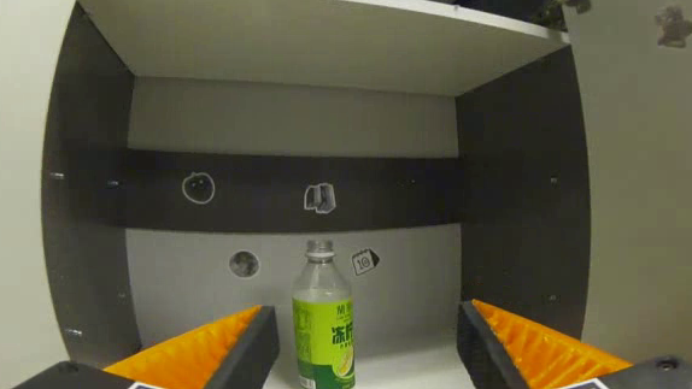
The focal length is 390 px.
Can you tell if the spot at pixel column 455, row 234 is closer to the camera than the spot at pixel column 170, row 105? no
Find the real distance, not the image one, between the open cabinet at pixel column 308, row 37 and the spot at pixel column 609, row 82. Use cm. 31.2 cm
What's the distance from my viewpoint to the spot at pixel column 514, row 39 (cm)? 35.1 cm
